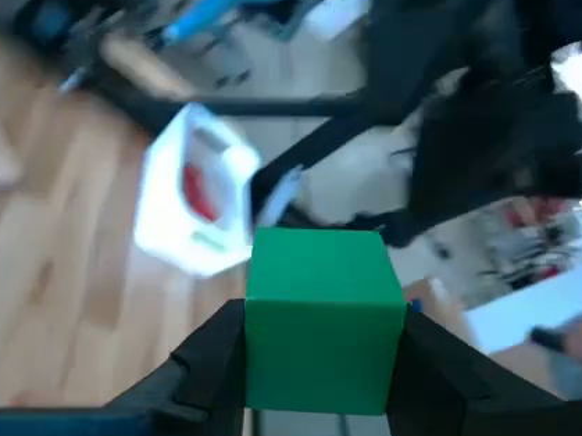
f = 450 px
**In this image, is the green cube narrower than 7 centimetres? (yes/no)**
yes

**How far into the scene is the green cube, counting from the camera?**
approximately 8.5 centimetres

